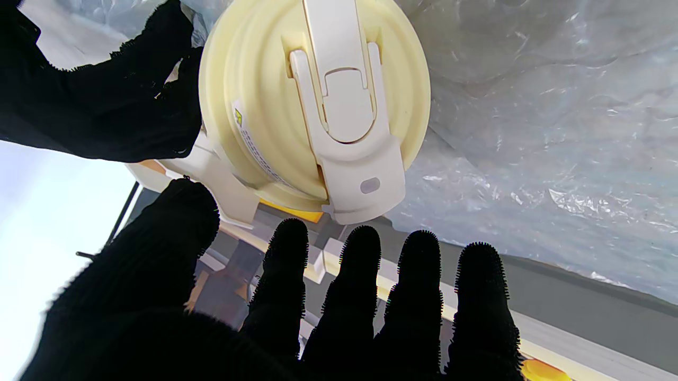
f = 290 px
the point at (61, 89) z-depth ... 14.5 cm.
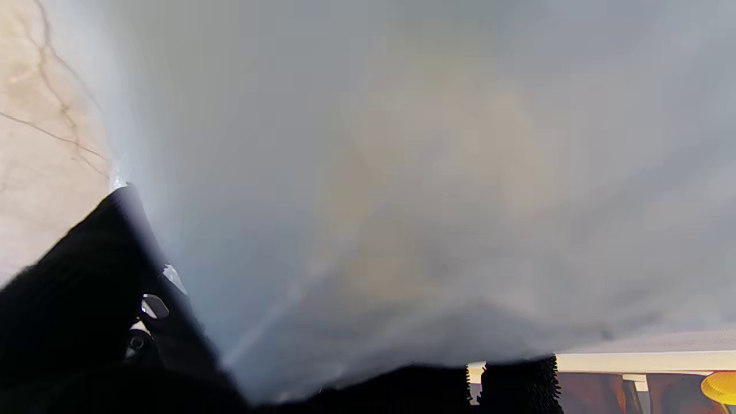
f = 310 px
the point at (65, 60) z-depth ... 10.2 cm.
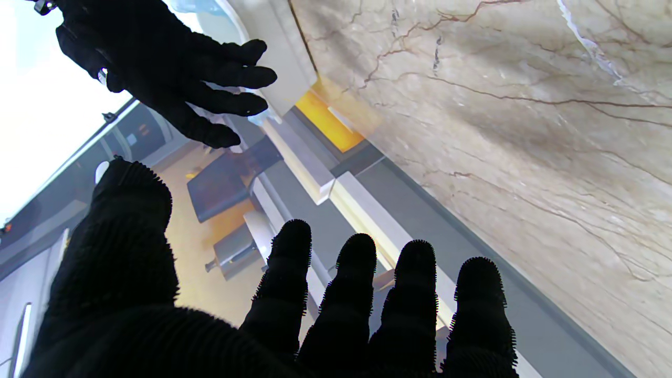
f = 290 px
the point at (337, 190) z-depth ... 59.9 cm.
